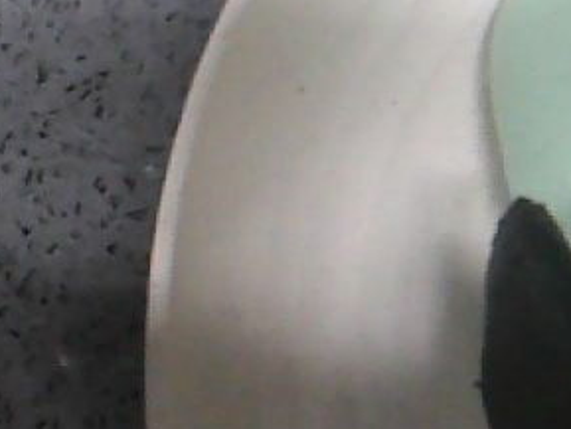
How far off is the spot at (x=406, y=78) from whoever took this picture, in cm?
~15.8 centimetres
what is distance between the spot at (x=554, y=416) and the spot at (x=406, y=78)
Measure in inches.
~2.9 inches
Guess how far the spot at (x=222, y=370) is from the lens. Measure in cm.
~14.0 centimetres
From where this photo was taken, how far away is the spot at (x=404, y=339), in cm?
~15.8 centimetres
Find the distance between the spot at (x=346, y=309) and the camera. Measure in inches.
~6.1 inches
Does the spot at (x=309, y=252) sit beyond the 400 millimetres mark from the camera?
No
